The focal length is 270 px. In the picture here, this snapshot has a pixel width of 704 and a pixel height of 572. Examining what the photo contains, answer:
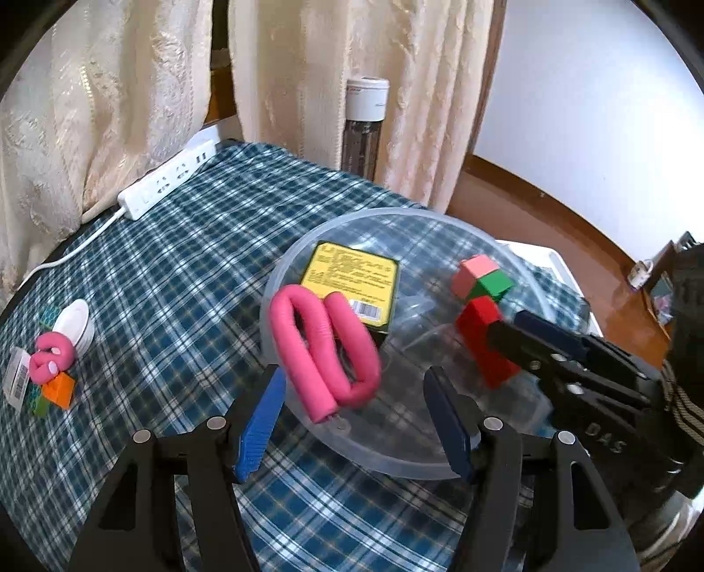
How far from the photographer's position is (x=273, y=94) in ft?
1.343

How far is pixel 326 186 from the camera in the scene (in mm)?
324

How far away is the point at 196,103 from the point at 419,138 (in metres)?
0.930

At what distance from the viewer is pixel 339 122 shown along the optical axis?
0.446 m

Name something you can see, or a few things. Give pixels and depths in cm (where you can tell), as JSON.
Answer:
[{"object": "pink-on-green block", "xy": [482, 280], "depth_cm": 19.8}, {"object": "white power strip", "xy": [167, 181], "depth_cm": 30.6}, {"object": "red block", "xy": [482, 343]}, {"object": "clear plastic bowl", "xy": [282, 273]}, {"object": "orange block", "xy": [60, 390]}, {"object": "bent pink foam roller", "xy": [324, 352]}]

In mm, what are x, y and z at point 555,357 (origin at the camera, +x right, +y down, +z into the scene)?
(98, 29, 102)

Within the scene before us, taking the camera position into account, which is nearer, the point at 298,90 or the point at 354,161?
the point at 298,90

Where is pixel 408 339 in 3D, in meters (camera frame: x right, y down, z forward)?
(0.041, 0.031, 0.200)

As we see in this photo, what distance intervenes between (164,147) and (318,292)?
0.326m

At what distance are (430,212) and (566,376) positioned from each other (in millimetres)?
197

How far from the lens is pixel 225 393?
0.535ft

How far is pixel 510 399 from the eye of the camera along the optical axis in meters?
0.171

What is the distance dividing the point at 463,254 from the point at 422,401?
6.33 inches

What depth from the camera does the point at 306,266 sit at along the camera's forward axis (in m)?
0.185

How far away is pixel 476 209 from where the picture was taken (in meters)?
1.709

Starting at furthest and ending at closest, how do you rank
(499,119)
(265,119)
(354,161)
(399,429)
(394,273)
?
(499,119) > (354,161) > (265,119) > (394,273) > (399,429)

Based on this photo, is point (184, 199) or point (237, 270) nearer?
point (237, 270)

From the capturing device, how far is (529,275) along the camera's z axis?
0.207 meters
